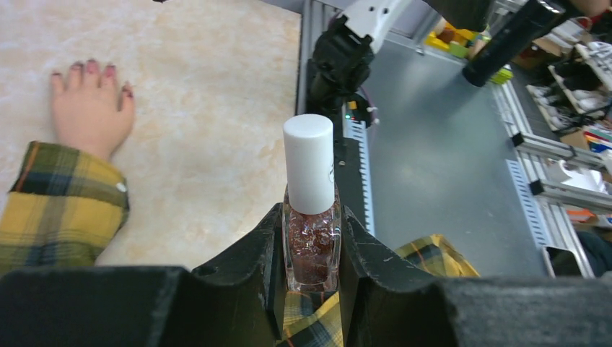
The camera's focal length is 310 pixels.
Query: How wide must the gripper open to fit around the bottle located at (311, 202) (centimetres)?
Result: About 2.0 centimetres
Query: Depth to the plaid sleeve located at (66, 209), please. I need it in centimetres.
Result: About 29.9 centimetres
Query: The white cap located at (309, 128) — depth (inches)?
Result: About 3.7 inches
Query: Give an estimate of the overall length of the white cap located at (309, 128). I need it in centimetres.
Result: About 3.4 centimetres
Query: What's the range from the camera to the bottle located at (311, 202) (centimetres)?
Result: About 10.6 centimetres
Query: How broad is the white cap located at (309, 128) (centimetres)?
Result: About 1.5 centimetres
